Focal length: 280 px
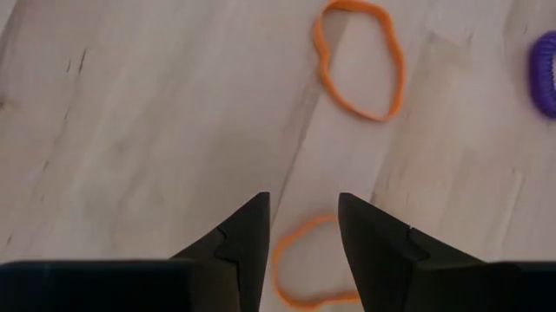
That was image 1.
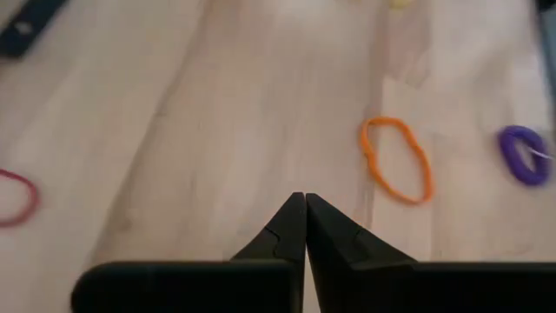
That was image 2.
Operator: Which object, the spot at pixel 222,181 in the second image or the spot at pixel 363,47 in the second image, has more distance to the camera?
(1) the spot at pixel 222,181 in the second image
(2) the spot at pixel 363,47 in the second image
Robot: 2
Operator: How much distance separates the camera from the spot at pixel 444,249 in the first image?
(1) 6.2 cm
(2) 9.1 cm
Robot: 1
